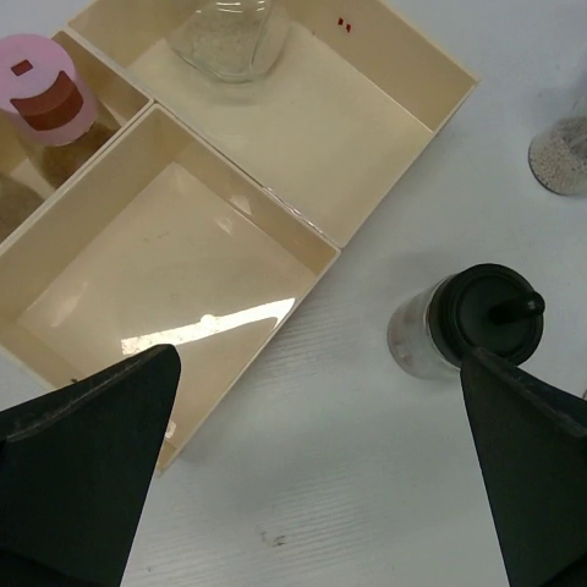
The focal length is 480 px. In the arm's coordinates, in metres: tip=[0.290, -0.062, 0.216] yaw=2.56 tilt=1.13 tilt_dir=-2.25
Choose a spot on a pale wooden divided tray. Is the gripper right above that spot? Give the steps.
Pale wooden divided tray: pixel (191, 235)
Going straight down, the gripper lands at: (274, 389)
Error right in the image ≈ -0.064 m
Error up in the image ≈ 0.109 m
Image right, in the arm's axes = (cos(yaw), sin(yaw)) = (cos(2.56), sin(2.56)) = (-0.836, 0.549)
Image up, in the arm's axes = (-sin(yaw), cos(yaw)) = (-0.549, -0.836)
Move = error right * image right + error up * image up = -0.064 * (-0.836, 0.549) + 0.109 * (-0.549, -0.836) = (-0.006, -0.126) m
Goal = tip + move = (0.290, -0.062) + (-0.006, -0.126) = (0.284, -0.188) m
Length of the move = sqrt((-0.006)^2 + (-0.126)^2) = 0.126 m
Lined up (within 0.02 m)? 0.126 >= 0.02, so no
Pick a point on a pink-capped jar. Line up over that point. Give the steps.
Pink-capped jar: pixel (31, 80)
Going straight down, the gripper lands at: (274, 389)
Error right in the image ≈ -0.137 m
Error up in the image ≈ 0.147 m
Image right, in the arm's axes = (cos(yaw), sin(yaw)) = (cos(2.56), sin(2.56)) = (-0.836, 0.549)
Image up, in the arm's axes = (-sin(yaw), cos(yaw)) = (-0.549, -0.836)
Move = error right * image right + error up * image up = -0.137 * (-0.836, 0.549) + 0.147 * (-0.549, -0.836) = (0.034, -0.198) m
Goal = tip + move = (0.290, -0.062) + (0.034, -0.198) = (0.324, -0.260) m
Length of the move = sqrt(0.034^2 + (-0.198)^2) = 0.201 m
Lined up to begin with (within 0.02 m)? 0.201 >= 0.02, so no
